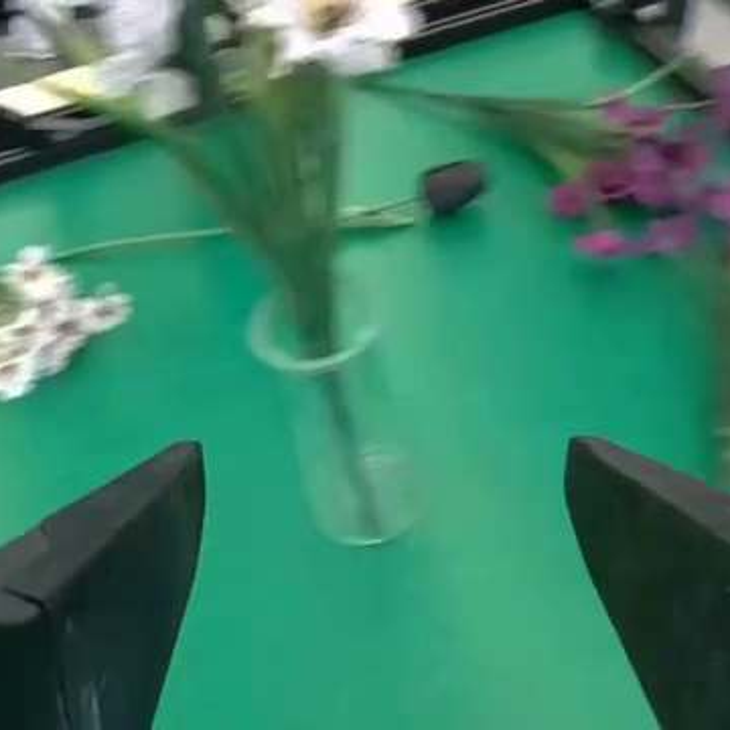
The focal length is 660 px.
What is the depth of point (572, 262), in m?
0.405
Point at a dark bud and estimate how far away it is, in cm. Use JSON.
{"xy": [453, 183], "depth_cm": 43.4}
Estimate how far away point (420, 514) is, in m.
0.327
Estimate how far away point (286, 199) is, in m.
0.210
